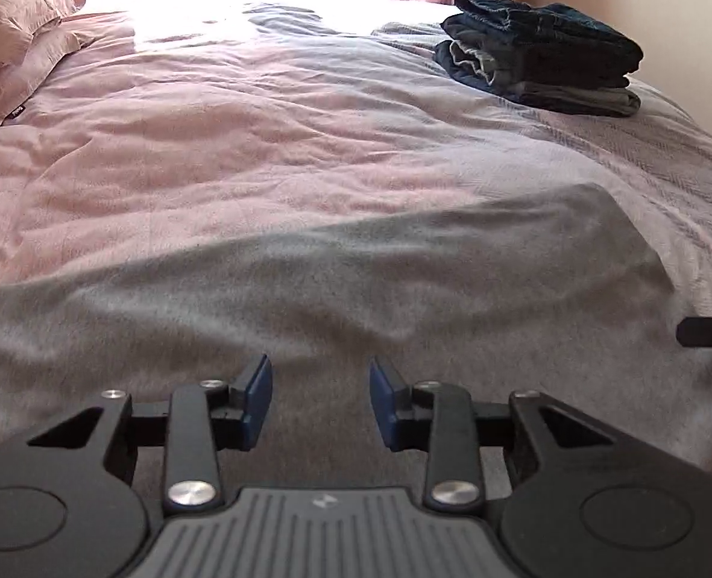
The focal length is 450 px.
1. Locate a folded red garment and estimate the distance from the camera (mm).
I can't answer that: there isn't a folded red garment in the photo.
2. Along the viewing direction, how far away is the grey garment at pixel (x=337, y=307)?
217mm
